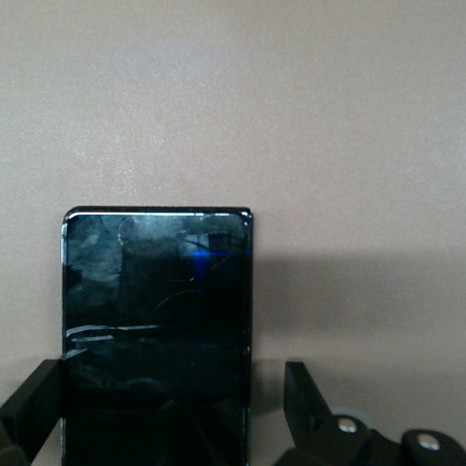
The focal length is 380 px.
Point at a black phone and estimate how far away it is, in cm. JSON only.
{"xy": [157, 277], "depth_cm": 14.1}
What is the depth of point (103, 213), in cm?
14.1
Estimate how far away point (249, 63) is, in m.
0.151
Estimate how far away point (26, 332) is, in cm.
15.4
